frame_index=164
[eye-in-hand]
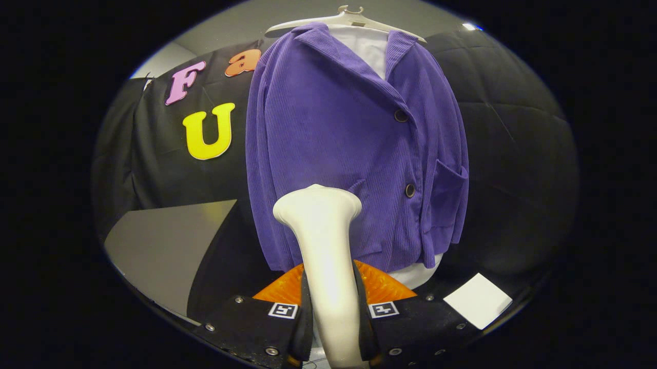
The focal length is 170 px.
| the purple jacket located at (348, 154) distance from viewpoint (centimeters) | 21 |
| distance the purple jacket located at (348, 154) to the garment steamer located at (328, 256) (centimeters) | 15 |
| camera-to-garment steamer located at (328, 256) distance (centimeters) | 12 |
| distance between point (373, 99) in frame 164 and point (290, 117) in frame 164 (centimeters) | 11 |
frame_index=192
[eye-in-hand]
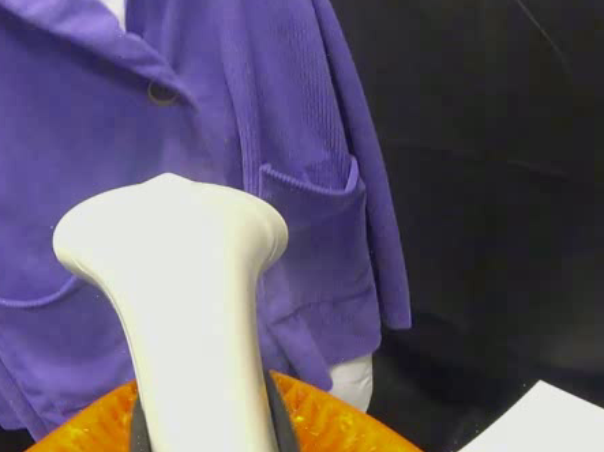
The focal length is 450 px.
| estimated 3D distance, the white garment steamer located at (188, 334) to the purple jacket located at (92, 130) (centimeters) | 20 |
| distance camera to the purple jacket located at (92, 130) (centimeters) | 26 |
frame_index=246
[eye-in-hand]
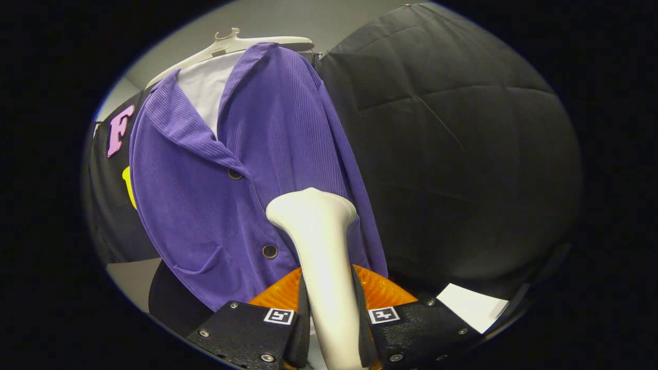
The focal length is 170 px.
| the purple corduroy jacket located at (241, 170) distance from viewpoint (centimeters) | 17 |
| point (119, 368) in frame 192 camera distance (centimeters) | 30 |
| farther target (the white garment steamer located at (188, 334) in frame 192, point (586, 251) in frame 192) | point (586, 251) in frame 192 |
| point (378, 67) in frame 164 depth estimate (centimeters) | 18 |
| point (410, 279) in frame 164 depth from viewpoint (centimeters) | 29 |
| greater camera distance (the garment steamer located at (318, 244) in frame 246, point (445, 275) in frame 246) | point (445, 275) in frame 246 |
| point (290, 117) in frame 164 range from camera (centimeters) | 19 |
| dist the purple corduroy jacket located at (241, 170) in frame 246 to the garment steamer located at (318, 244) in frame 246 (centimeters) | 12 |
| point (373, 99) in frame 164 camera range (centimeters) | 19 |
